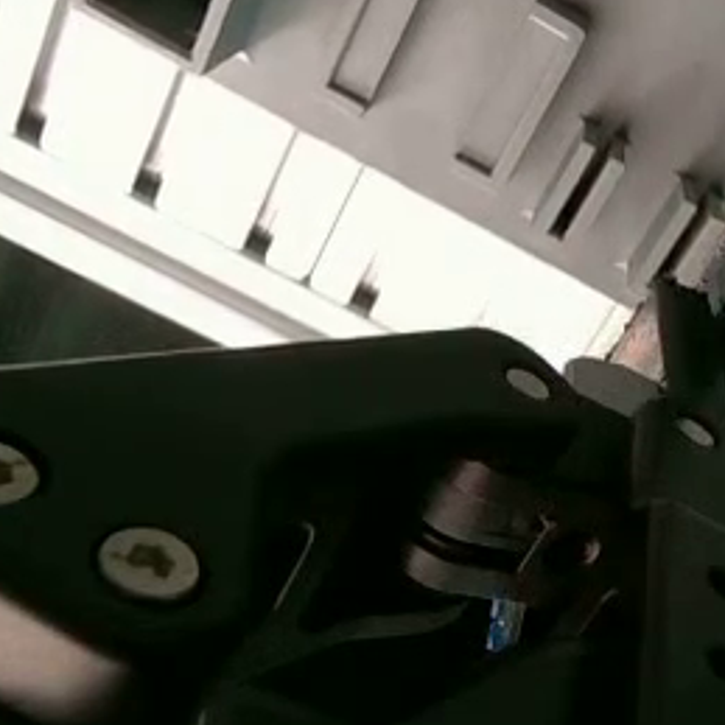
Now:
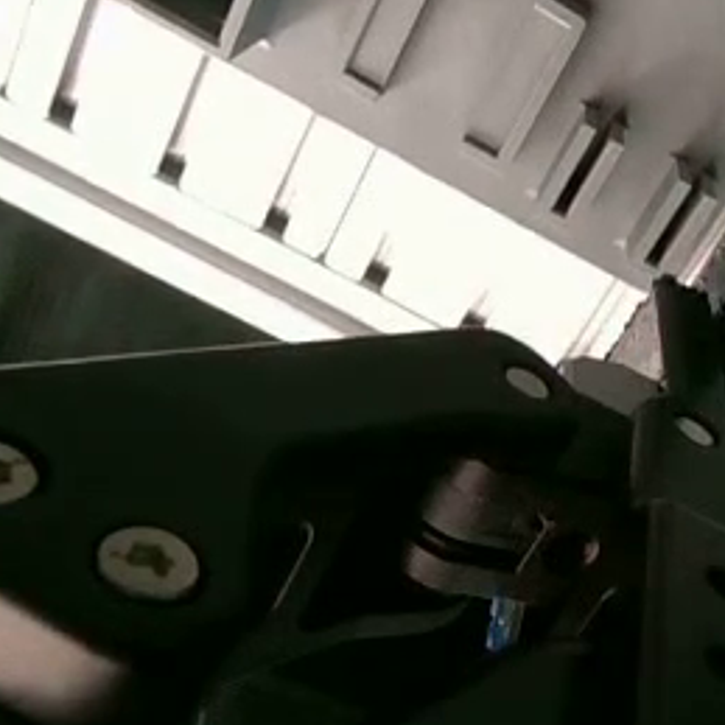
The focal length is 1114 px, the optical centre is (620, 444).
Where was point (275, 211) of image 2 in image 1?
[257, 231]
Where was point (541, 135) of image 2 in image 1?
[538, 153]
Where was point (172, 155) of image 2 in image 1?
[147, 172]
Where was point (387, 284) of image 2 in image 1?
[376, 308]
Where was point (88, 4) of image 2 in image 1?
[55, 14]
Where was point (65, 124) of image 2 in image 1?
[33, 140]
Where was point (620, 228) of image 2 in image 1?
[621, 250]
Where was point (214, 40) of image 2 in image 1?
[187, 53]
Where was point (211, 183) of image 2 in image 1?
[188, 202]
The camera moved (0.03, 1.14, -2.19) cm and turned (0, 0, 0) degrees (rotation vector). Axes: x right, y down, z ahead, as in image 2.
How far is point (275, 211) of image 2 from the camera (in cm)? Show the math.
In image 1: (257, 231)
Lens distortion: small
Corrected for the turn = (257, 231) rotated by (0, 0, 0) degrees = (257, 231)
Disparity in y = 231 - 211 = 20 px
Pixels from centre = 231 - 444 = -213 px
Depth = (focal length * move down - pixels from centre * move ahead) / disparity = (1114 * 1.14 - (-213) * (-2.19)) / 20 = (1269.96 - 466.47) / 20 = 803.49 / 20 = 40.2 cm
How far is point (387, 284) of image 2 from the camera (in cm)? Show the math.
In image 1: (376, 308)
Lens distortion: small
Corrected for the turn = (376, 308) rotated by (0, 0, 0) degrees = (376, 308)
Disparity in y = 308 - 284 = 24 px
Pixels from centre = 308 - 444 = -136 px
Depth = (focal length * move down - pixels from centre * move ahead) / disparity = (1114 * 1.14 - (-136) * (-2.19)) / 24 = (1269.96 - 297.84) / 24 = 972.12 / 24 = 40.5 cm
